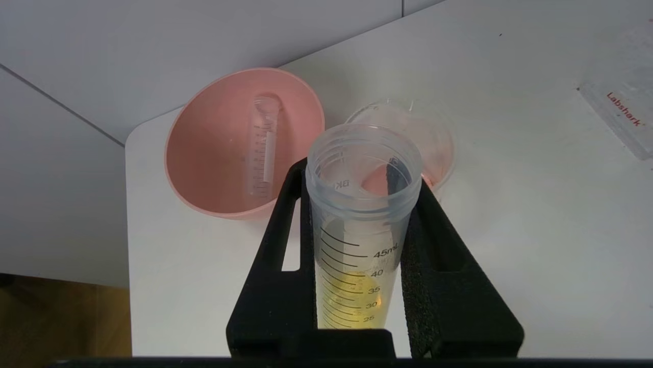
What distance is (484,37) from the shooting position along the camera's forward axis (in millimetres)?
368

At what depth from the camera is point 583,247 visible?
26.8 centimetres

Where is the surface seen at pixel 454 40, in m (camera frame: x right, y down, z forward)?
(0.151, -0.162, 0.375)

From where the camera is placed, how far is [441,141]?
1.086 feet

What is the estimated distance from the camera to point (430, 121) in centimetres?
34.2

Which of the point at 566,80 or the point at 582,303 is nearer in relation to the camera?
the point at 582,303

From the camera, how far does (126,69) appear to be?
1.143 feet

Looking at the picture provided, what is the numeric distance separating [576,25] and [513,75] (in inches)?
3.55

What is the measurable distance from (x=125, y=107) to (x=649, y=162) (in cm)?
53.3

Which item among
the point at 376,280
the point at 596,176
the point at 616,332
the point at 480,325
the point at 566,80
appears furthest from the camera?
the point at 566,80

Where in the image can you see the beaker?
(438,143)

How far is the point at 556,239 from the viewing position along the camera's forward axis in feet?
0.902

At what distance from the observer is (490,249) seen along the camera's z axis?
28.3 cm

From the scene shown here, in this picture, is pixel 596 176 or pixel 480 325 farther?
pixel 596 176

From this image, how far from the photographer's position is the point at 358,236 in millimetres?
96

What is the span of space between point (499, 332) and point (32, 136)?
0.494m

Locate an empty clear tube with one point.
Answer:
(262,148)

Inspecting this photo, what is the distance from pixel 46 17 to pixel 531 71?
459mm

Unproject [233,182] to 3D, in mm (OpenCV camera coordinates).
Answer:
(-93, 1, 345)
